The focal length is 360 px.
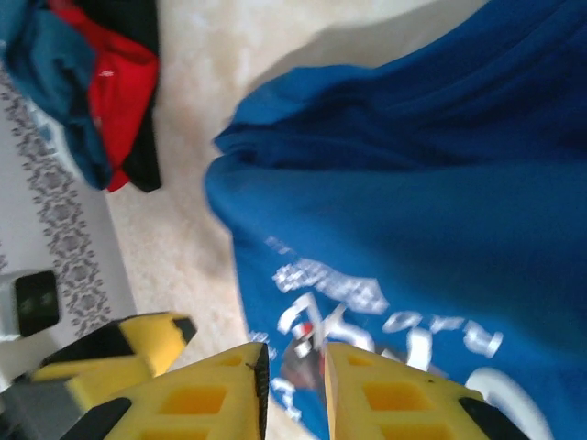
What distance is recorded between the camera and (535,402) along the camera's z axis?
0.106m

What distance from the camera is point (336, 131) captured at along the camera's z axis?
0.182 meters

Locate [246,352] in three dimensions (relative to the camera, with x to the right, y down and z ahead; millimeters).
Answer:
(-11, 30, 83)

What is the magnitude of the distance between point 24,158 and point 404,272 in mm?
735

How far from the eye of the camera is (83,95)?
12.86 inches

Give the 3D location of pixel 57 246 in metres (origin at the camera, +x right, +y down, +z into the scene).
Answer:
(-0.438, 0.041, 0.663)

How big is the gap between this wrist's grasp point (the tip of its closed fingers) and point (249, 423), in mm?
25

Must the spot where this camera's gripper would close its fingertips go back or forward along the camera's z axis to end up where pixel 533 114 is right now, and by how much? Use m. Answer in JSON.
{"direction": "forward", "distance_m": 0.022}

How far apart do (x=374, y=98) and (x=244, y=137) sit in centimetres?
10.1

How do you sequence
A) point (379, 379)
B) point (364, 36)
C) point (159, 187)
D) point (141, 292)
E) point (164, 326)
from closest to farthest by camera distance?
point (379, 379) → point (364, 36) → point (164, 326) → point (159, 187) → point (141, 292)

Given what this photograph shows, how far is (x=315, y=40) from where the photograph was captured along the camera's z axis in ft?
0.616

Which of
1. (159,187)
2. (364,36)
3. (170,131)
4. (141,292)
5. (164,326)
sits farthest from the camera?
(141,292)

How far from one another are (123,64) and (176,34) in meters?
0.061

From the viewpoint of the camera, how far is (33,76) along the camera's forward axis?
1.027ft

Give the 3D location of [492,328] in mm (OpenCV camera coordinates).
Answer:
(57, 30, 102)

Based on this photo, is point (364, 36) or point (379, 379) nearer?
point (379, 379)

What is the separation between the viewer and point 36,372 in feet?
0.690

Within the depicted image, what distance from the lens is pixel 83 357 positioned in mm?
263

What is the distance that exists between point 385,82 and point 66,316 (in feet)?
2.446

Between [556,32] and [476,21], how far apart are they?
0.083 feet

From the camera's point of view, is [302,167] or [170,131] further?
[170,131]

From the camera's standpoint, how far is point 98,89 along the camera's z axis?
0.332m

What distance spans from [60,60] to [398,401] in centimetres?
34.4

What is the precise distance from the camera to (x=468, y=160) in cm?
13.4

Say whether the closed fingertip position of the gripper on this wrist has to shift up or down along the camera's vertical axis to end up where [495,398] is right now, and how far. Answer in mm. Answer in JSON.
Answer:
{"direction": "down", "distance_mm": 20}

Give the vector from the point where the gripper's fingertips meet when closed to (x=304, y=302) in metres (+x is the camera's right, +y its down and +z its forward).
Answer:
(0.005, 0.009, 0.111)
